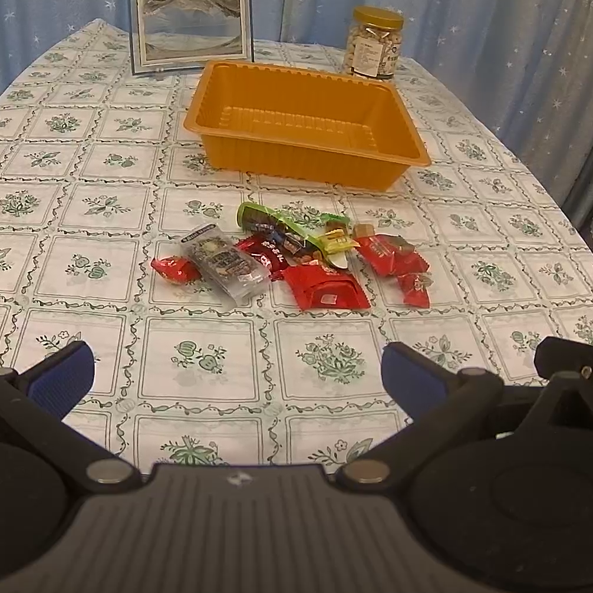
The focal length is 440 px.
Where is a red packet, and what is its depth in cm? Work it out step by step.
Location: (316, 284)
Endpoints: (290, 286), (360, 285)
Size in pixels = sqrt((360 - 290)**2 + (286 - 285)**2) = 70 px
Actual size ~ 6.0 cm
Distance = focal length * actual size / size in pixels = 440 * 6.0 / 70 = 37.7 cm
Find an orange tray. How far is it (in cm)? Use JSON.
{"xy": [264, 119], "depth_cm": 60.0}
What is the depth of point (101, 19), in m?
0.88
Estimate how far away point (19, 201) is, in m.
0.43
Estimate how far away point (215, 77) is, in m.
0.58
